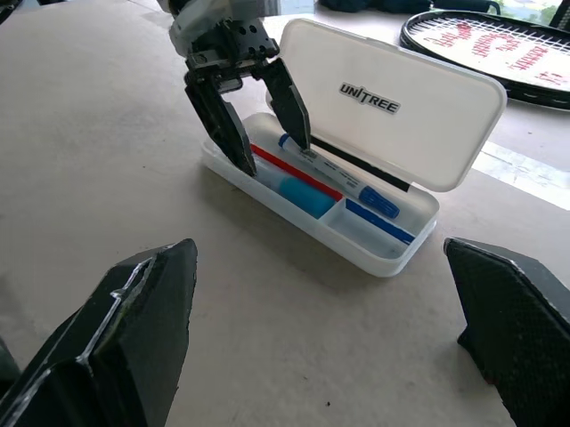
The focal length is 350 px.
1. So which is further, the spot at <319, 357> or the spot at <244, 207>?
the spot at <244, 207>
2. How much larger is the depth of the spot at <369, 25> than that of the thin red marker near <295, 173> in cm? Roughly is fine.
30cm
3. Where along the depth axis is the spot at <360, 100>, counting from the camera in cm? Roughly is fine.
29cm
4. Could you work out the distance between the thin red marker near <295, 173> and the spot at <360, 100> in cm? Roughly is fine.
9cm
5. Which object has the greater depth, the spot at <352, 237> or the spot at <205, 302>?
the spot at <352, 237>
6. Estimate how far from the lens the spot at <451, 157> is. [cm] Roughly is fine.
27cm
7. what is distance between the spot at <451, 157> and the spot at <244, 207>
[cm] Roughly is fine.
16cm
